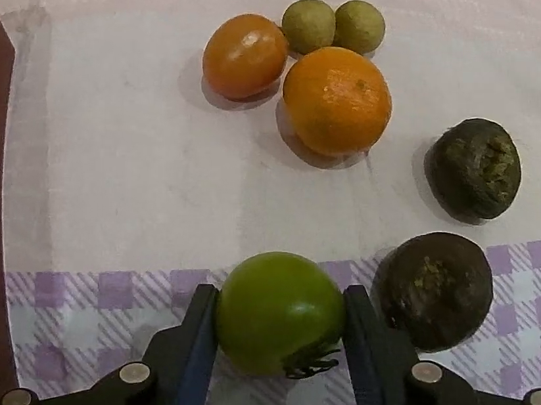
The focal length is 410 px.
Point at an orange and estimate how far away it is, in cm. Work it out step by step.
Location: (336, 97)
Edges: (317, 50), (358, 151)
Apparent size = √((358 - 317)² + (151 - 50)²) = 109 px
Actual size ≈ 3.9 cm
Depth = focal length × actual size / apparent size = 410 × 3.9 / 109 = 14.7 cm
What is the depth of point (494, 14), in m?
0.217
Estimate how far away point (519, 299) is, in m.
0.155
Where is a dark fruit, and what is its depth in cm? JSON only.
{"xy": [435, 284], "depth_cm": 12.5}
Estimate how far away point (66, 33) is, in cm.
16.1
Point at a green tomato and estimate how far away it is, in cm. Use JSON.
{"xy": [282, 314], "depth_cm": 10.0}
